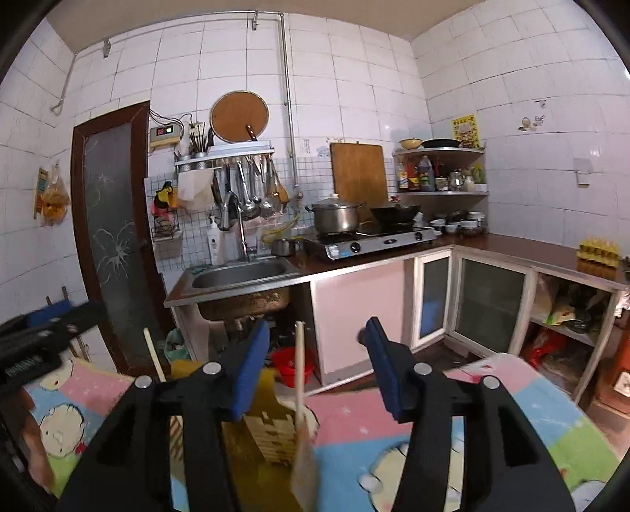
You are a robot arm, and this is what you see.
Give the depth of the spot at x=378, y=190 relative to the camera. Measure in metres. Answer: 1.69m or so.
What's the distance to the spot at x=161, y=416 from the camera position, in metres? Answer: The camera is 0.06m from the spot at x=161, y=416.
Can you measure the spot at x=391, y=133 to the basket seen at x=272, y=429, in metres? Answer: Looks like 2.00m.
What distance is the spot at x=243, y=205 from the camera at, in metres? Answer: 1.30m or so.
